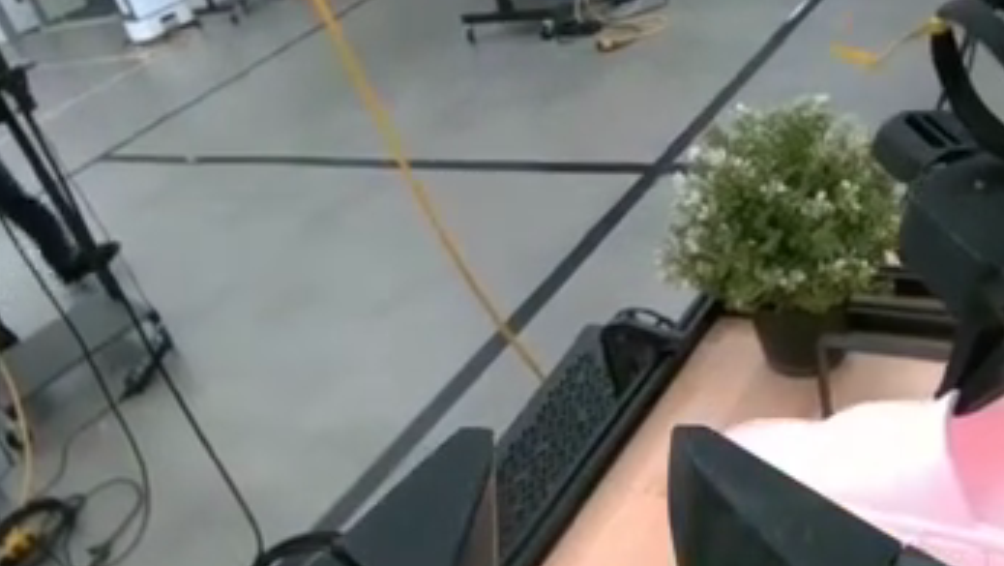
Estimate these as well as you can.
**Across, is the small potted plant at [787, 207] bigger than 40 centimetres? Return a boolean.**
false

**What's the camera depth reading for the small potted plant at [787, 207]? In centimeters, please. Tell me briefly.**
I'd estimate 64.7 centimetres.

